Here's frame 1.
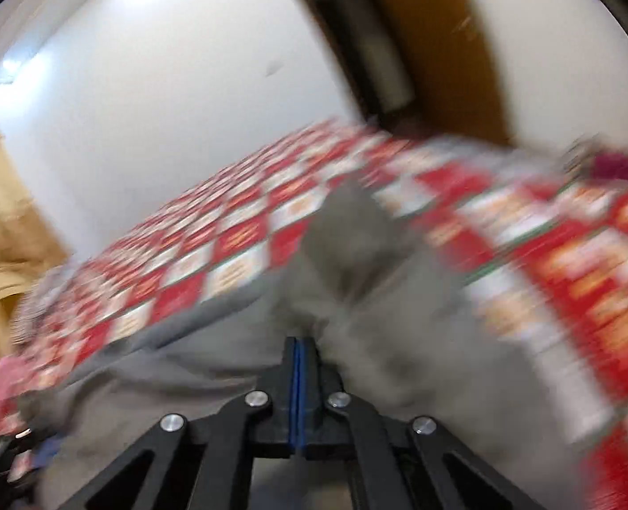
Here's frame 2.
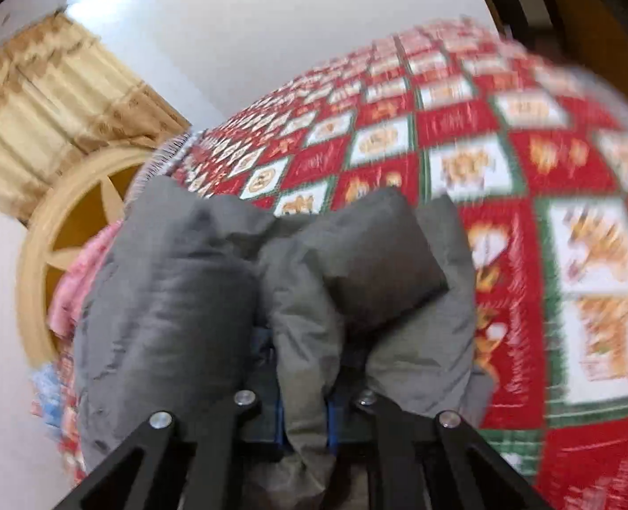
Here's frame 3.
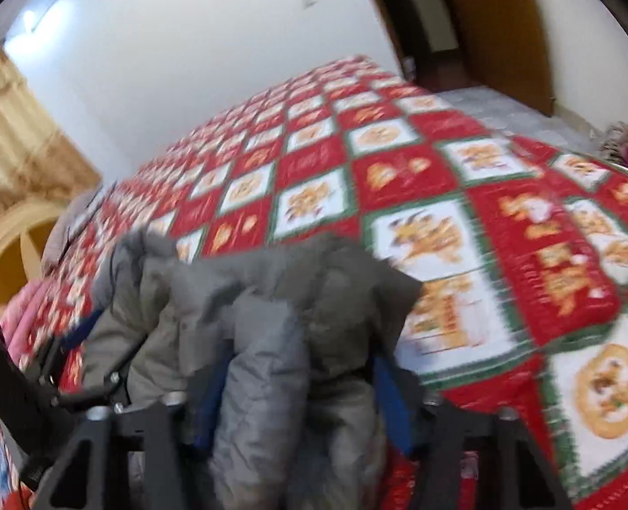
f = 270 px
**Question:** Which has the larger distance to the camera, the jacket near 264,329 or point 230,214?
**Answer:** point 230,214

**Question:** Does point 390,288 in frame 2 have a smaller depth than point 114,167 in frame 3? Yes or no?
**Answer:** yes

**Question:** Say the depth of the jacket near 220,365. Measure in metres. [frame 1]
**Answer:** 0.16

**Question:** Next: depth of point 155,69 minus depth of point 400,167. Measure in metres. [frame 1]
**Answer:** 0.98

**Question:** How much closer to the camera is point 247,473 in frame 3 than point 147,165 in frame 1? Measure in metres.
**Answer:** 1.62

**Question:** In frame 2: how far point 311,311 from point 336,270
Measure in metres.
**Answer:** 0.02

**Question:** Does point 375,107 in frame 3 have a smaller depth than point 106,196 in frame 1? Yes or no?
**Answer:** yes

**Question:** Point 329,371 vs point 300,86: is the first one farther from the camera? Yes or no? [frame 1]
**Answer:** no

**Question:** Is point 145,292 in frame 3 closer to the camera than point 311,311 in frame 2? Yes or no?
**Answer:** no

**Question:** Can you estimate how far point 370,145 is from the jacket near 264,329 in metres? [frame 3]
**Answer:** 0.29

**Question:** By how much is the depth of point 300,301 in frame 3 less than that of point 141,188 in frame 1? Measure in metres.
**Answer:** 1.64

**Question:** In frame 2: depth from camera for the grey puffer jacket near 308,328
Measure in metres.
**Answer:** 0.09

